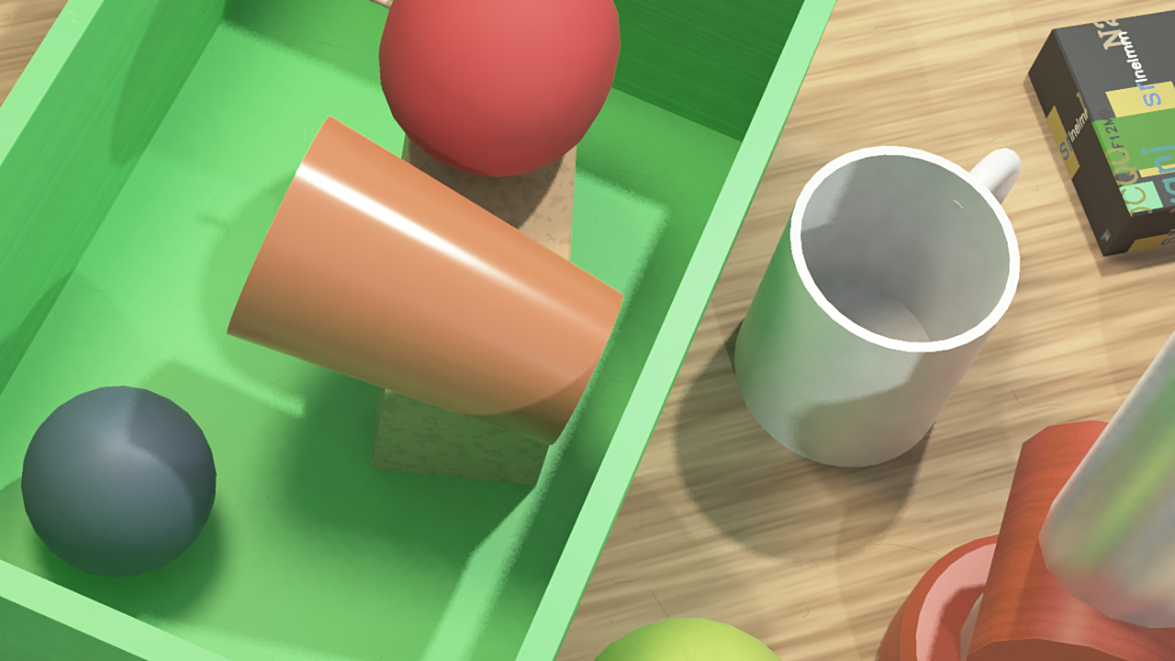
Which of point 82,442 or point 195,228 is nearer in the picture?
point 82,442

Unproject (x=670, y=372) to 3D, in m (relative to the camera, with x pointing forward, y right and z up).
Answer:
(0.669, 0.023, -0.011)

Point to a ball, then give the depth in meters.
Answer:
[118, 481], 0.697 meters

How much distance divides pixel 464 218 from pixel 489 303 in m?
0.03

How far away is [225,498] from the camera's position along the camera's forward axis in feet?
2.49

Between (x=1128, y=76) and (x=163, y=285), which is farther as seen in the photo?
(x=1128, y=76)

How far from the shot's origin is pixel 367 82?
2.742ft

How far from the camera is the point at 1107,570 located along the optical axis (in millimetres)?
633

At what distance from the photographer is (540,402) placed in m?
0.68

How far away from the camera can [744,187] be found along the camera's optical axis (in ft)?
2.30

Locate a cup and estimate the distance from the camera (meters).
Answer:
[422, 292], 0.671 meters

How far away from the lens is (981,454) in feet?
2.65

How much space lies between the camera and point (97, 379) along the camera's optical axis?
77.0 centimetres

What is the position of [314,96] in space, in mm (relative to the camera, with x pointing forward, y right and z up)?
(830, -93, 79)

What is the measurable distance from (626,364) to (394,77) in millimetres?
140

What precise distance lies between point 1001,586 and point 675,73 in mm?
238

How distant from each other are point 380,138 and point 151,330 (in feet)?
0.35

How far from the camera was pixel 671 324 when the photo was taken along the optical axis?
0.68 meters

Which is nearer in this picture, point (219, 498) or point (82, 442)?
point (82, 442)
